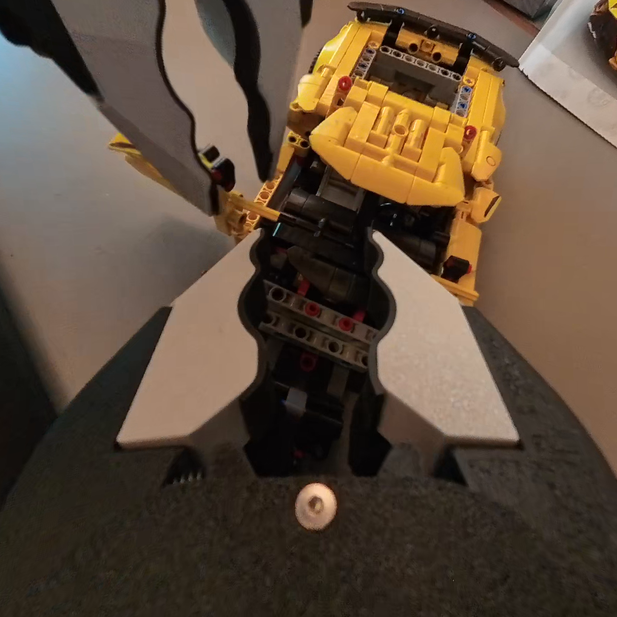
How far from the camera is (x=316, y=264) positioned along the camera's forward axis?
0.144 m

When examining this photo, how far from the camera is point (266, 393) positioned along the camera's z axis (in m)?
0.079

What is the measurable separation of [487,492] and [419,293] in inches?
2.07

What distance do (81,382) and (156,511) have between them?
0.421ft

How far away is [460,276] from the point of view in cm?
15.4

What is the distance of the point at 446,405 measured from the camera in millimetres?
69

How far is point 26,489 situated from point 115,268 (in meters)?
0.137

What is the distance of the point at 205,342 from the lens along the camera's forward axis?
0.085 meters

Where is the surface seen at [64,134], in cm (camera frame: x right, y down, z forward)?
(-14.7, -10.8, 20.1)

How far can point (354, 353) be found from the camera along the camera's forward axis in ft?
0.505

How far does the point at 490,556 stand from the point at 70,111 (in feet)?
0.931

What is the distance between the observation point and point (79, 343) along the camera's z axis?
0.533 feet

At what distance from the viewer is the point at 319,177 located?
0.180 meters

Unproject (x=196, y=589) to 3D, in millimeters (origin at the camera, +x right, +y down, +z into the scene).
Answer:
(-14, 34, 47)

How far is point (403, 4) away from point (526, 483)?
428 millimetres

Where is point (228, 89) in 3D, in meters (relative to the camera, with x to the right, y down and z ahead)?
(-0.058, -0.161, 0.233)

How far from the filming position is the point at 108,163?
198mm

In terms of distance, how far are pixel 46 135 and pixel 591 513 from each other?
0.922 ft
